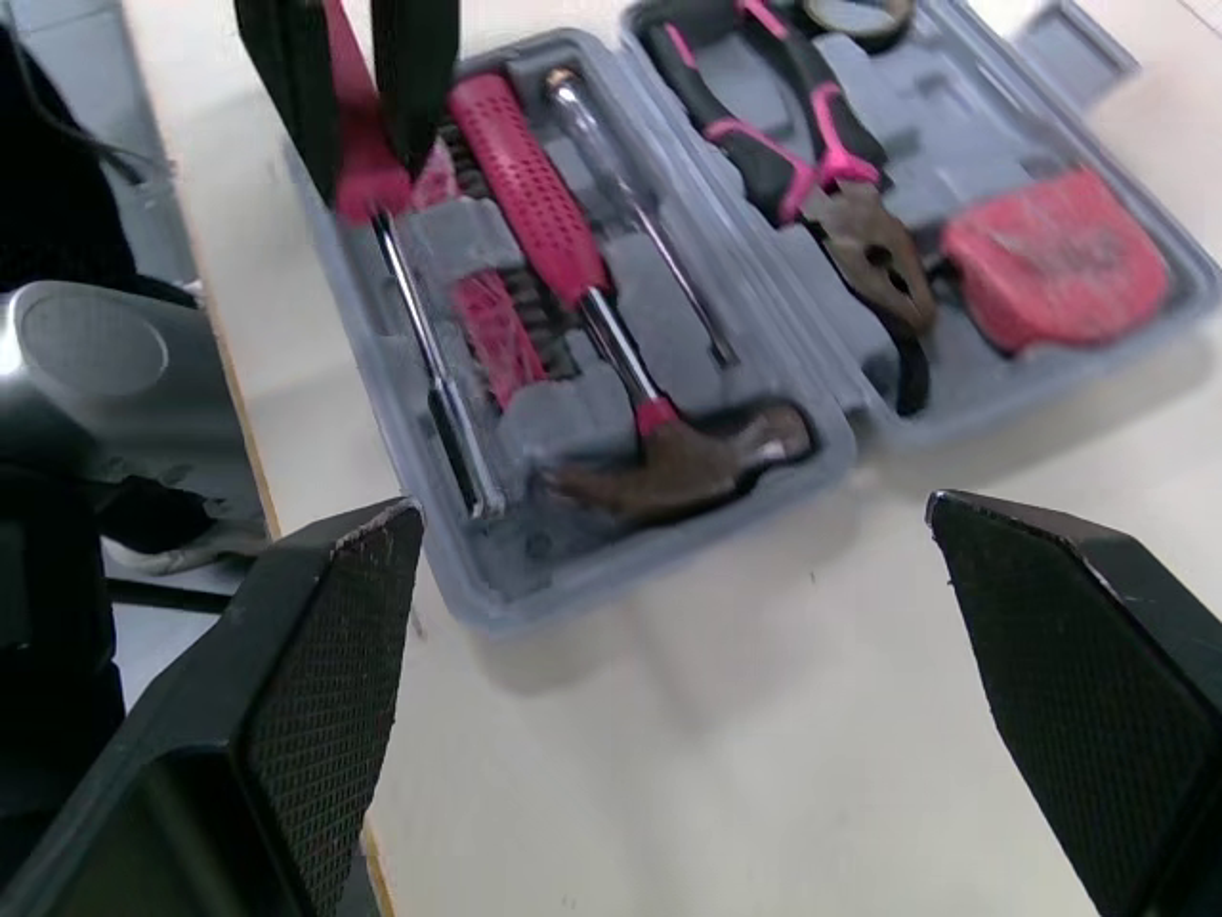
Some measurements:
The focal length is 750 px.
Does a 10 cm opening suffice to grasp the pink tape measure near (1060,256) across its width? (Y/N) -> Y.
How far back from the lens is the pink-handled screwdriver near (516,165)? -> 25.3 cm.
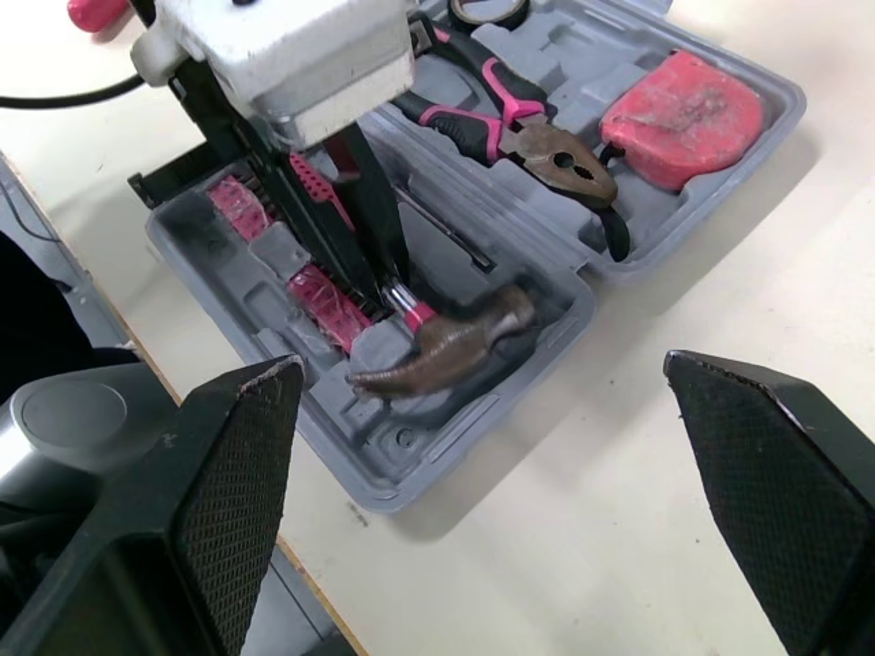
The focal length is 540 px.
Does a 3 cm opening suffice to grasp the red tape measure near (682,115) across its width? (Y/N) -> N.
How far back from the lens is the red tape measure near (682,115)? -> 22.2 cm.
